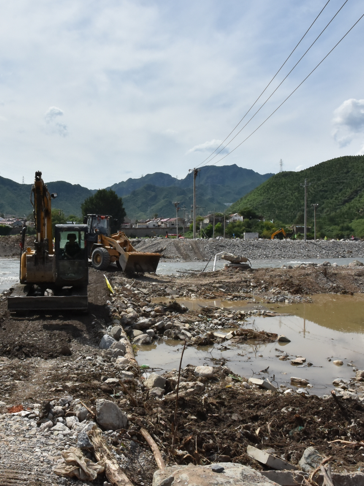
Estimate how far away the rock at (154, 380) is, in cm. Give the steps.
Opposite edges: (143, 382), (165, 382)
Actual size ≈ 33.2 cm
Size in pixels = 165 - 143 = 22 px
Focal length ≈ 420 px
Distance = focal length × actual size / size in pixels = 420 × 33.2 / 22 = 633.8 cm
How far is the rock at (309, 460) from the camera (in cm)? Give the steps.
Opposite edges: (319, 452), (302, 469)
Actual size ≈ 25.0 cm
Size in pixels = √((319 - 302)² + (469 - 452)²) = 24 px
Distance = focal length × actual size / size in pixels = 420 × 25.0 / 24 = 437.5 cm
